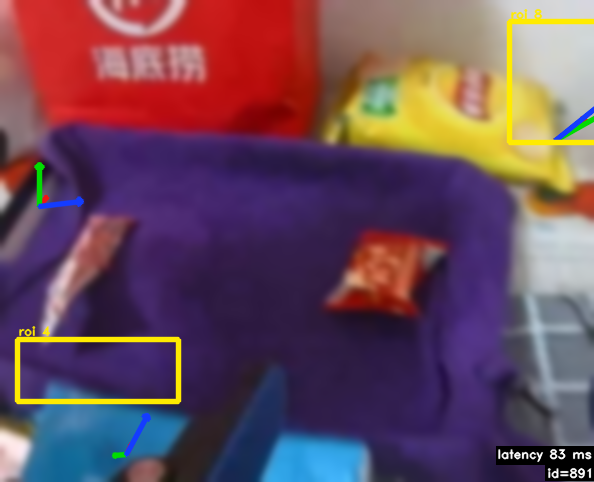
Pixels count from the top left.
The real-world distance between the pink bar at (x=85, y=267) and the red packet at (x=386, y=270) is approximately 0.19 m.
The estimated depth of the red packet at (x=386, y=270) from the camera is 0.30 m.
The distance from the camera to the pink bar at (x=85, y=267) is 0.31 m.
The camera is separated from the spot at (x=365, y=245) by 0.32 m.
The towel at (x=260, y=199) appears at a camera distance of 0.37 m.
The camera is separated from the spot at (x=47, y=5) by 0.33 m.
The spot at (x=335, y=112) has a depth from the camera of 0.39 m.
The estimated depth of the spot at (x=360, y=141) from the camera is 0.37 m.
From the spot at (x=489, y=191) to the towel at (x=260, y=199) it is 0.16 m.
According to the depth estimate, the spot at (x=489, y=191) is 0.33 m from the camera.
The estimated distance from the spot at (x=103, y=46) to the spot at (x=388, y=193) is 0.24 m.
